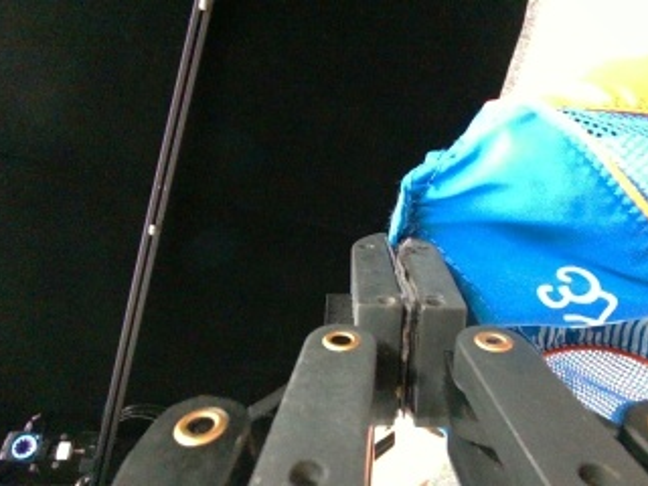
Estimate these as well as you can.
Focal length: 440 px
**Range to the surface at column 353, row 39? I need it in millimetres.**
1049 millimetres

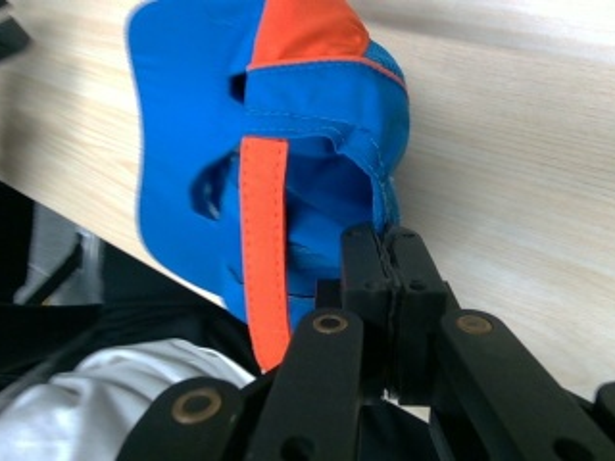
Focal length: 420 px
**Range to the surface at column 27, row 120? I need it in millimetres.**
401 millimetres

